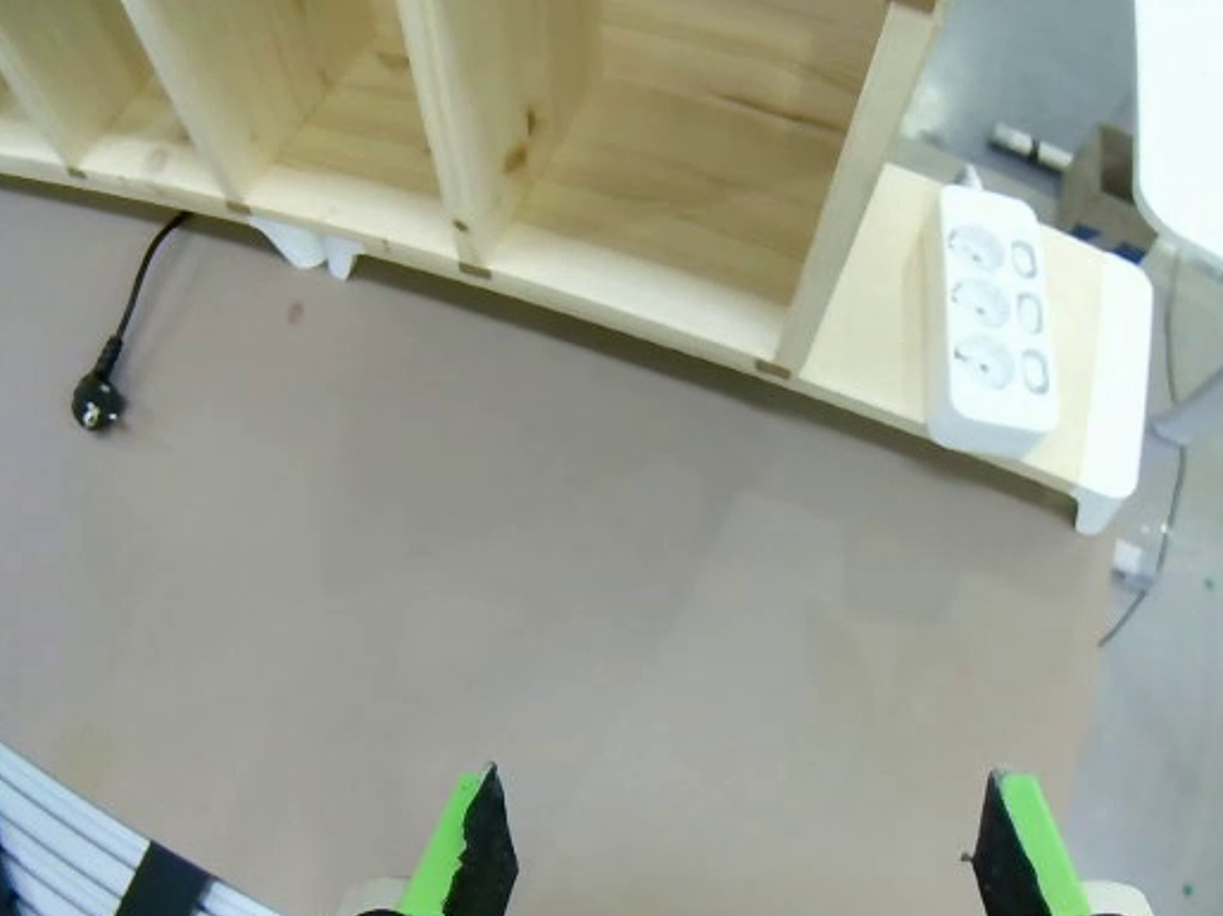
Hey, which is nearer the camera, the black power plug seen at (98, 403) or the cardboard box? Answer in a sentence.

Measured from the camera, the closer of the black power plug seen at (98, 403) and the cardboard box is the black power plug.

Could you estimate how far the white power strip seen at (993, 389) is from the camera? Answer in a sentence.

The z-distance from the camera to the white power strip seen at (993, 389) is 47.1 centimetres.

